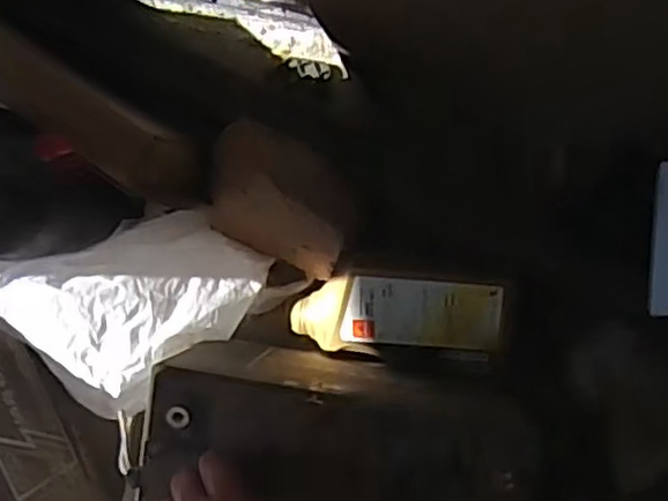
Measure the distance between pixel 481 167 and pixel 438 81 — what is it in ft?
0.300

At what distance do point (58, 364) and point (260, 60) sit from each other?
1.154 ft

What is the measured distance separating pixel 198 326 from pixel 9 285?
0.158m

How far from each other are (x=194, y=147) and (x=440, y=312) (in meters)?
0.269

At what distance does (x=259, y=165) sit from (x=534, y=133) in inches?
10.36

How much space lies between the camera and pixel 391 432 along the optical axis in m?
0.550

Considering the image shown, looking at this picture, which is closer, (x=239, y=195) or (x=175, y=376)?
(x=175, y=376)

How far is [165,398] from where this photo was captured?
577 mm

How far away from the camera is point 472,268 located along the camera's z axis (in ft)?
2.443

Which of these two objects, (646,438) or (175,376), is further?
(646,438)

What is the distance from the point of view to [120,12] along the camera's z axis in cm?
75.8

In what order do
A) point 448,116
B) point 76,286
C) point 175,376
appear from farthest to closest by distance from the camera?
point 448,116 → point 76,286 → point 175,376

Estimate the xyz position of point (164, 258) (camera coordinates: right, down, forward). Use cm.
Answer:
(-15.5, 1.0, 68.9)

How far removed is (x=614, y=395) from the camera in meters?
0.723

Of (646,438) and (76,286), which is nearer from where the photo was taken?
(76,286)

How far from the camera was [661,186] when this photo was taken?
1.988ft

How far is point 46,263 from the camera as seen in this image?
0.661m

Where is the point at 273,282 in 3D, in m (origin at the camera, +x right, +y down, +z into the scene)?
(-0.061, 0.034, 0.749)

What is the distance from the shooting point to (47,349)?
65.9 centimetres

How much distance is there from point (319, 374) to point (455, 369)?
16.8 centimetres

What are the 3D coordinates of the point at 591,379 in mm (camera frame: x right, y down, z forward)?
(270, 134, 729)

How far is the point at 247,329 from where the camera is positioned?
0.758m

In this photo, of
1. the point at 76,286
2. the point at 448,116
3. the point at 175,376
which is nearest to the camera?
the point at 175,376
